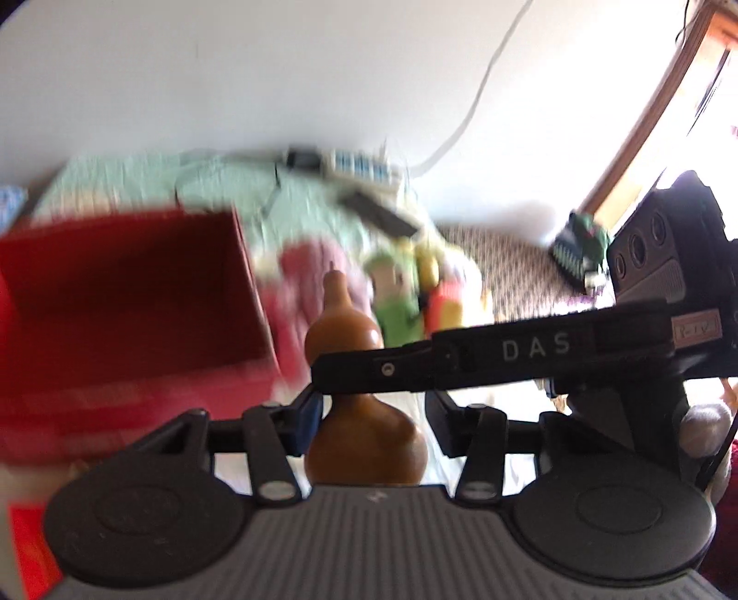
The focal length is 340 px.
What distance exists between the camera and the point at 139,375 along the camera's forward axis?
0.284 m

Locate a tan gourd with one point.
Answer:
(365, 434)

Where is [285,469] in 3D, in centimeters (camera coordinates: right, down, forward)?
(-2.2, 3.5, 6.8)

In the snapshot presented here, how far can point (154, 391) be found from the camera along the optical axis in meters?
0.190

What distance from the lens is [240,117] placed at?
23.14 inches

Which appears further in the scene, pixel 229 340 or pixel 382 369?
pixel 229 340

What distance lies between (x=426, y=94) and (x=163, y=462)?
0.820 metres

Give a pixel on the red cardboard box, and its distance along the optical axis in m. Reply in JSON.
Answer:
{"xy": [115, 277], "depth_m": 0.296}

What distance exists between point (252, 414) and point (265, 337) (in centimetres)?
14.9

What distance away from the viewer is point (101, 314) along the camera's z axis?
300mm

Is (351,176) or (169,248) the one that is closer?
(169,248)

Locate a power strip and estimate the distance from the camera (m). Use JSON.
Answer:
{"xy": [360, 166], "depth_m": 0.718}

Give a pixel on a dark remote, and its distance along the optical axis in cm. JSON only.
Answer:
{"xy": [378, 214], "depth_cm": 66.8}

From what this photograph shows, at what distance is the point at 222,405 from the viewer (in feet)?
0.759

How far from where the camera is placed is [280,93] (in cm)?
57.9

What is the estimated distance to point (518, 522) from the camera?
5.1 cm

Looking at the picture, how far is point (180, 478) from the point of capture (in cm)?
5.8

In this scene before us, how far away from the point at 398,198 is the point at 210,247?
0.488 metres

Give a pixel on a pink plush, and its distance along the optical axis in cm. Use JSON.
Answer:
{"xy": [300, 277], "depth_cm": 32.7}

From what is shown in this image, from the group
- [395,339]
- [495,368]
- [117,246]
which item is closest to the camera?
[495,368]

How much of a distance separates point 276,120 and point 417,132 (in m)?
0.333

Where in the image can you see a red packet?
(32,549)

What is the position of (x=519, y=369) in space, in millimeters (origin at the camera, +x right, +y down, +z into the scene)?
(35, 15, 82)
